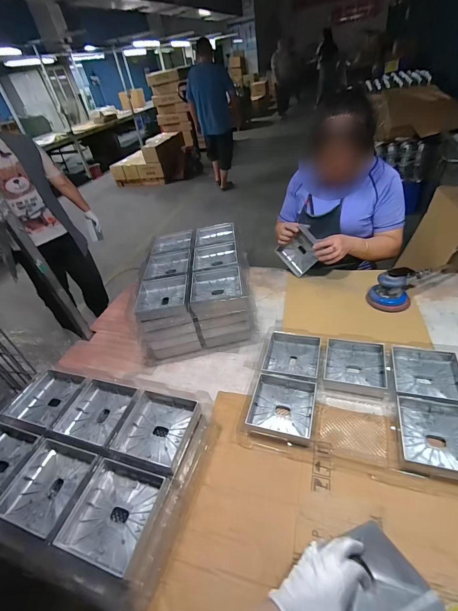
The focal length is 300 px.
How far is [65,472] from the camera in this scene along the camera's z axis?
583mm

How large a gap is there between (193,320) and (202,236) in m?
0.449

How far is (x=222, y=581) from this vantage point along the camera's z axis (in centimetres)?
47.5

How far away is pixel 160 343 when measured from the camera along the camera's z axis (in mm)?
851

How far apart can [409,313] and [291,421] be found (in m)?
0.515

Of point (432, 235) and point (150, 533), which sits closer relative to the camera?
point (150, 533)

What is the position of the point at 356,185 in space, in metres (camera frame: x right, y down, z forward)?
(0.456, -0.429, 1.067)

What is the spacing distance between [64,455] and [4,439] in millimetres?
179

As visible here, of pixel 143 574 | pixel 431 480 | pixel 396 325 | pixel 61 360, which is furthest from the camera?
pixel 61 360

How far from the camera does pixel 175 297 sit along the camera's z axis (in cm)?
84.6

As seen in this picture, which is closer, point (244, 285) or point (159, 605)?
point (159, 605)

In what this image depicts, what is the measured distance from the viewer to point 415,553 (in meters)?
0.476

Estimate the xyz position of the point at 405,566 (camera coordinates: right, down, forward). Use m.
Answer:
(0.236, 0.349, 0.397)

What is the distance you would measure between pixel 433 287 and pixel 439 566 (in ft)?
2.557

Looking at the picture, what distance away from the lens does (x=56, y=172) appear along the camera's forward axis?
1.689m

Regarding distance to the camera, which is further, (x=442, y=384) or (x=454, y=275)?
(x=454, y=275)

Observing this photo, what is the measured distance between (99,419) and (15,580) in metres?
0.793

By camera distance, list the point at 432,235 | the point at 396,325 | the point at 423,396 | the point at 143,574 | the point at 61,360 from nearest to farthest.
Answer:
the point at 143,574 < the point at 423,396 < the point at 396,325 < the point at 61,360 < the point at 432,235

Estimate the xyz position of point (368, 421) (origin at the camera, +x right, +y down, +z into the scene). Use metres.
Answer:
(0.302, 0.249, 0.642)

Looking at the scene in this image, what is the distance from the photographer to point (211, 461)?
624mm

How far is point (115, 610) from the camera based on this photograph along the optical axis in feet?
1.517

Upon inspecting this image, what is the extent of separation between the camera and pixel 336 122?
2.949 ft

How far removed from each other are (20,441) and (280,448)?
0.572 m
